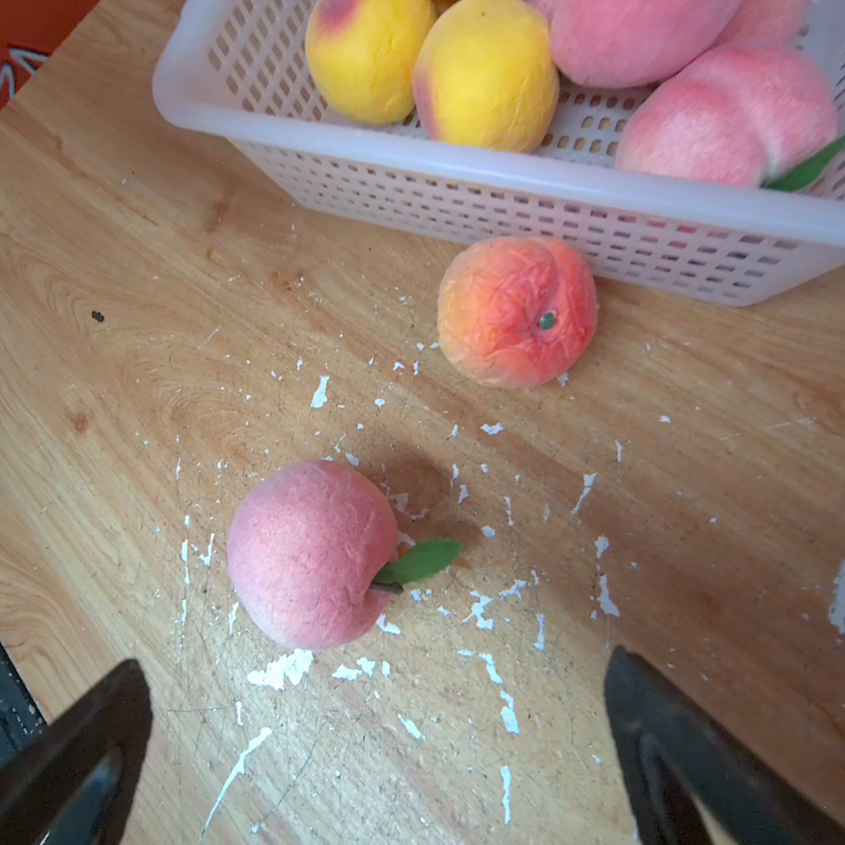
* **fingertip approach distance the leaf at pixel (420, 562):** 3.8 inches
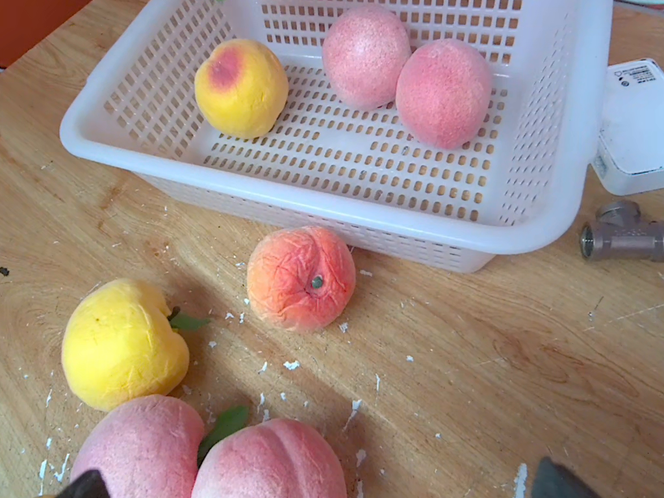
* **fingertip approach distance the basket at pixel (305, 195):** 6.6 inches
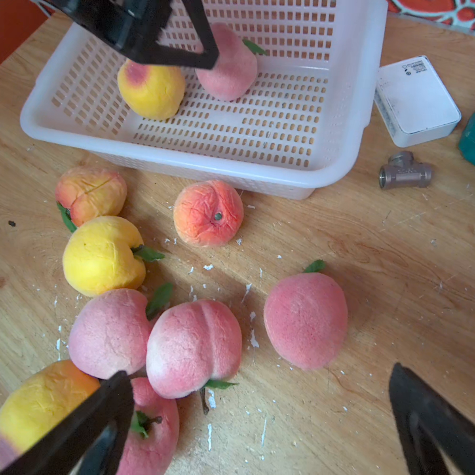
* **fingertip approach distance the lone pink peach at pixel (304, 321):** 3.7 inches
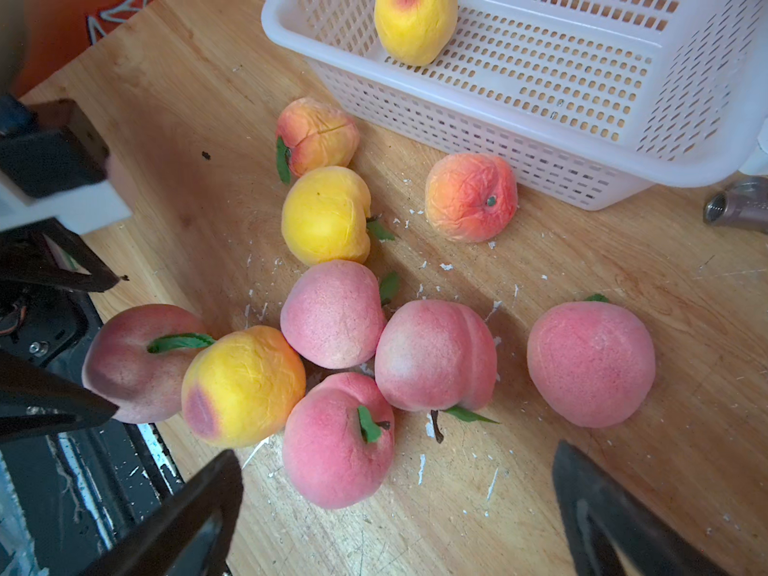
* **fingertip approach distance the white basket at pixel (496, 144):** 8.1 inches
